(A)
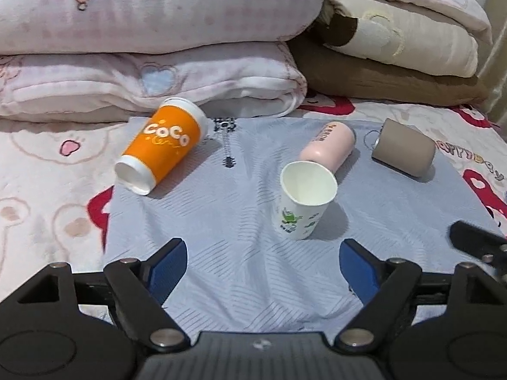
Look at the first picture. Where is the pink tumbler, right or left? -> right
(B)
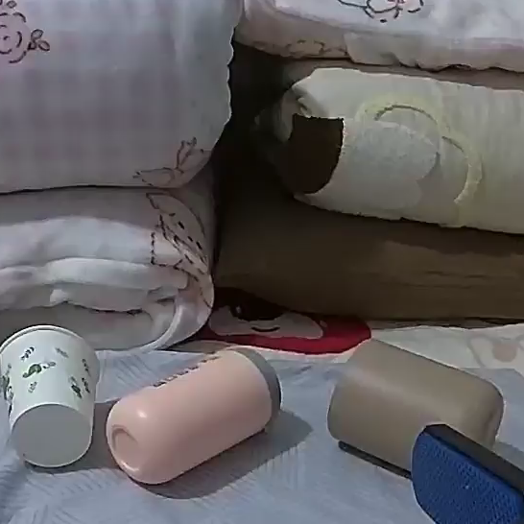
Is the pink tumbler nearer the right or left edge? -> left
